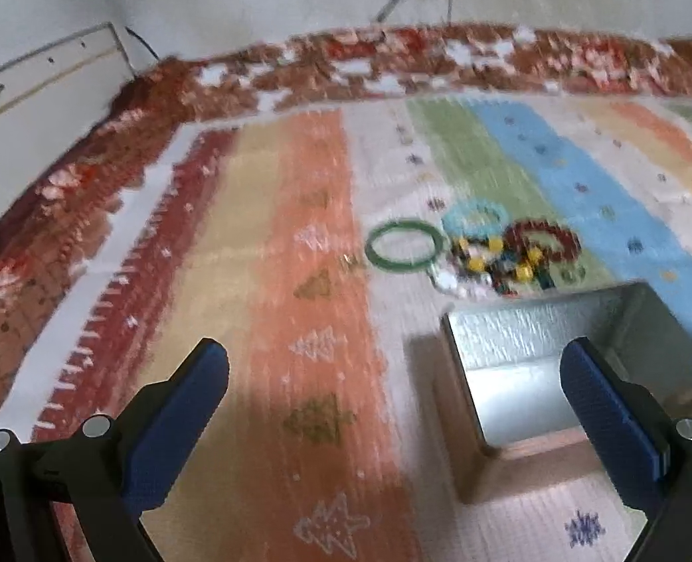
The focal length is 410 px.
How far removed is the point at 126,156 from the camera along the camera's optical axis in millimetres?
618

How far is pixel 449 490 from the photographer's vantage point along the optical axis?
203 millimetres

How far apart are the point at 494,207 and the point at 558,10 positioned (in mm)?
963

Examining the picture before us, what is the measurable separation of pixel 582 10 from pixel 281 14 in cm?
90.8

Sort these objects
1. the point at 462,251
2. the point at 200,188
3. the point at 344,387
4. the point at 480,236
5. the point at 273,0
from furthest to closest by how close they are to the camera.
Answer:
the point at 273,0 → the point at 200,188 → the point at 480,236 → the point at 462,251 → the point at 344,387

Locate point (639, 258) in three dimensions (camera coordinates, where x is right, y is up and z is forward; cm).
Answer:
(28.7, 1.4, 32.6)

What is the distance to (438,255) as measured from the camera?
0.369 metres

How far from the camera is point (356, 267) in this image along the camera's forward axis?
0.367m

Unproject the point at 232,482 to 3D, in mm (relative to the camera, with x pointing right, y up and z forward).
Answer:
(-70, -122, 218)

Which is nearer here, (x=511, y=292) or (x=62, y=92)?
(x=511, y=292)

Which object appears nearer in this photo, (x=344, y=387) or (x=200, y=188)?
(x=344, y=387)

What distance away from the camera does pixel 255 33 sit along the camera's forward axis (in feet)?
3.256

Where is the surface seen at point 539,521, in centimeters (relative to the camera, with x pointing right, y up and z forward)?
(9.9, -13.5, 17.6)

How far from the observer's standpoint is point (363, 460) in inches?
8.77

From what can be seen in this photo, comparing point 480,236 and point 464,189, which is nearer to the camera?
point 480,236

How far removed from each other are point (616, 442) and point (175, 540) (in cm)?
23.0

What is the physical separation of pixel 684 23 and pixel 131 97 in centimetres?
176.1

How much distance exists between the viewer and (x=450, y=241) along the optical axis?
0.384 meters

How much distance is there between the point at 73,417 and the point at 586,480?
0.345 m

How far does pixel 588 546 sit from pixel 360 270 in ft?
0.926

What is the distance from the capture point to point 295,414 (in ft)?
0.823

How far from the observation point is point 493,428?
230 mm

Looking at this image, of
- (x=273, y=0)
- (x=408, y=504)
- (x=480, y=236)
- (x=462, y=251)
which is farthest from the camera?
(x=273, y=0)
